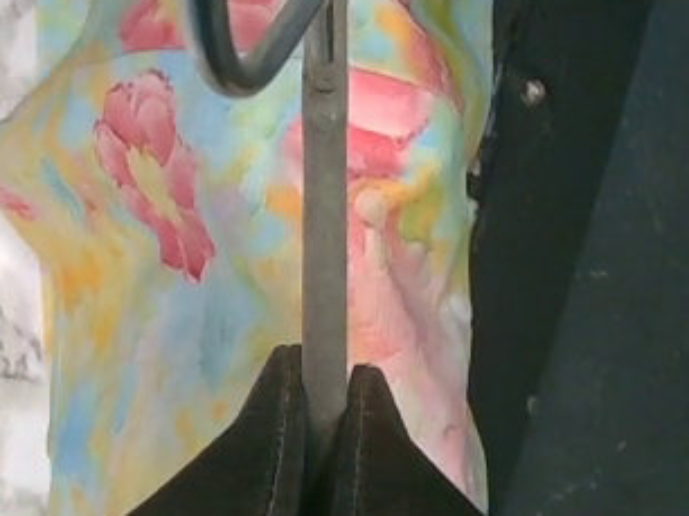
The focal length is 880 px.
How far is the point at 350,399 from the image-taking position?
119 mm

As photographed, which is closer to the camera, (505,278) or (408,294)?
(408,294)

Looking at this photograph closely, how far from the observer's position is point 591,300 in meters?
0.40

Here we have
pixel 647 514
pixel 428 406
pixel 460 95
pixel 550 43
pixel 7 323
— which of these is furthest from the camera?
pixel 647 514

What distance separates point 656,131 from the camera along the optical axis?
400 millimetres

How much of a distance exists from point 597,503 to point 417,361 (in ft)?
0.93

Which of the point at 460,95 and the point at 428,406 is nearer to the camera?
the point at 428,406

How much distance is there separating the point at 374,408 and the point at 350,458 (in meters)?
0.02

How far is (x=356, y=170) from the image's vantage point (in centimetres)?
17.4

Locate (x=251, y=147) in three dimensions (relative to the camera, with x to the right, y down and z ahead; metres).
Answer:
(-0.018, -0.022, 0.176)

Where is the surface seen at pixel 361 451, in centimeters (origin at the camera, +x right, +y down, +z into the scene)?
(0.2, 2.2, 9.8)

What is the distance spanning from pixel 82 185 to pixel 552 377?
0.25 metres

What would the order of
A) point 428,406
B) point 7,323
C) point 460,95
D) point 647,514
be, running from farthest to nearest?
point 647,514 > point 7,323 > point 460,95 > point 428,406

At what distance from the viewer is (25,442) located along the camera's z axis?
0.34 m

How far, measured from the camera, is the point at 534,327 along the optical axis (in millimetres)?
393

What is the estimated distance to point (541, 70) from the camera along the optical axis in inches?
14.91

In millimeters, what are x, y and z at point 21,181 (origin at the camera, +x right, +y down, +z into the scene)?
(-88, -21, 244)

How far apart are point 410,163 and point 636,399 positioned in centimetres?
28.0

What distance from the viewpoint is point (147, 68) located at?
18.8cm

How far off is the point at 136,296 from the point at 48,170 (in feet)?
0.17

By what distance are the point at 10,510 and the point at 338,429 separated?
10.65 inches

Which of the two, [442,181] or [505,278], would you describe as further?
[505,278]

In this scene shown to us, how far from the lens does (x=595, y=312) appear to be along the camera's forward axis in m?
0.40
